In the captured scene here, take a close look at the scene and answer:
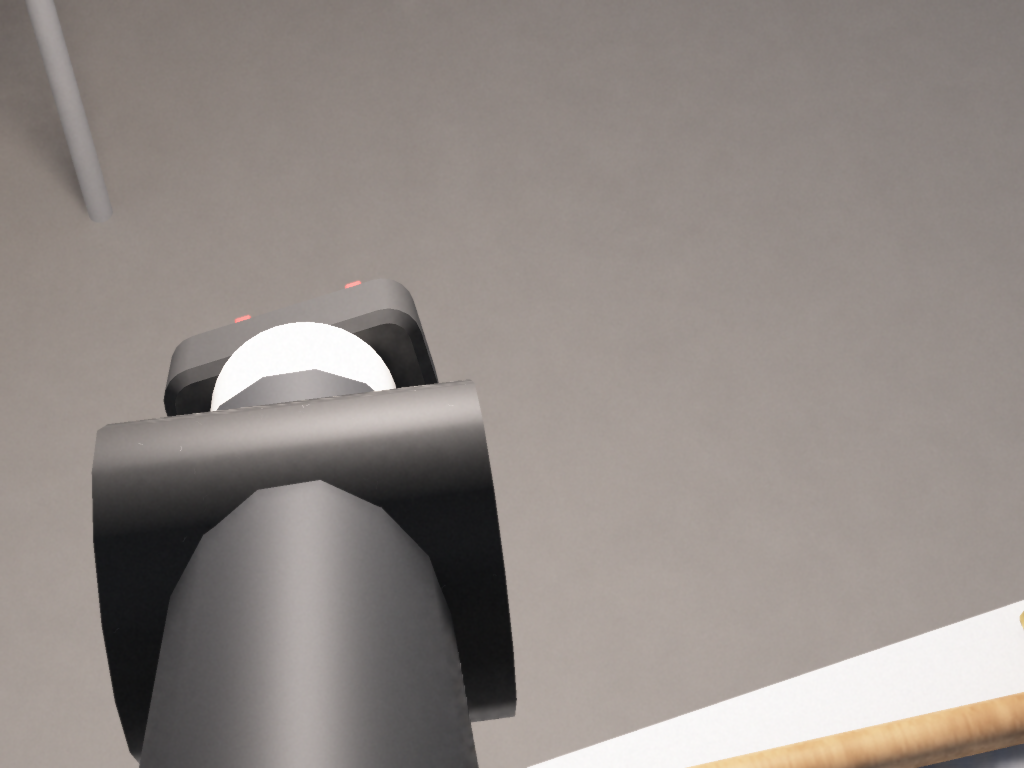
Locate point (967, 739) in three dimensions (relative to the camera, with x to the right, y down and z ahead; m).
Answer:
(0.227, 0.177, 0.948)

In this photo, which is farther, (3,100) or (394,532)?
(3,100)

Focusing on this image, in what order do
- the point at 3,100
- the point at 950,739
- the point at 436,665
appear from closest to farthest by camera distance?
the point at 436,665 → the point at 950,739 → the point at 3,100

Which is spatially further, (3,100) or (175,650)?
(3,100)

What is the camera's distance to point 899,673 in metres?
0.995

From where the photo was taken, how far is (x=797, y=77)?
233.6 cm

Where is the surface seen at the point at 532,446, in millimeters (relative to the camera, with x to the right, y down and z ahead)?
(22, 67, 2027)

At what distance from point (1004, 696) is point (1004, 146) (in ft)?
4.642

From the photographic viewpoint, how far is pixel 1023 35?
2373mm

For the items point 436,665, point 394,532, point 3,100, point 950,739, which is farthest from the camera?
point 3,100

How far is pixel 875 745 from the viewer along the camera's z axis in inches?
37.16

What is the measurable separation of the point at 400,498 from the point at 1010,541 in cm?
157.4

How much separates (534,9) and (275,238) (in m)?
0.480

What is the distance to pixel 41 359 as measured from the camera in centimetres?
210.2

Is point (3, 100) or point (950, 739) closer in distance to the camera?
point (950, 739)

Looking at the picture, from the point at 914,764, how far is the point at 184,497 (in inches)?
22.47

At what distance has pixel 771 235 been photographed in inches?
86.28

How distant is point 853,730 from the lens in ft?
3.133

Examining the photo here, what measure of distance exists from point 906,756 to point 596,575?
39.23 inches

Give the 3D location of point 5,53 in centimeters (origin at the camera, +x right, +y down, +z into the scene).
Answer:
(-63.3, -41.3, 237.7)

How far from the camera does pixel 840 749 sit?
943 mm

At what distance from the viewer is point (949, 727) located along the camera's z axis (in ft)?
3.113

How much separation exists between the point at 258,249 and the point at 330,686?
1851 mm
